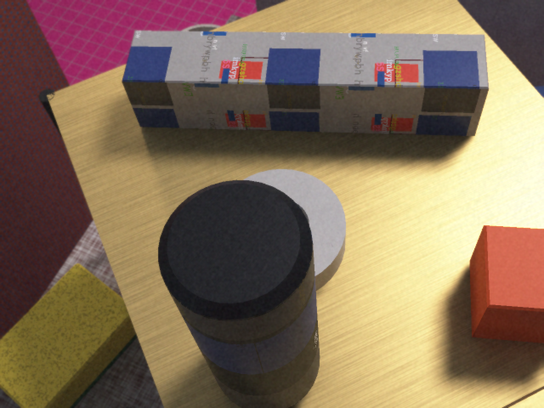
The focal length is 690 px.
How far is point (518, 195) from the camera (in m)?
0.382
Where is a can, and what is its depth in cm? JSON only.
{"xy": [246, 289], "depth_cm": 22.1}
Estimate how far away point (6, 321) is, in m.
1.178
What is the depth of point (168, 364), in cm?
34.9
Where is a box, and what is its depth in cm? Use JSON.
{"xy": [308, 82], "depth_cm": 37.7}
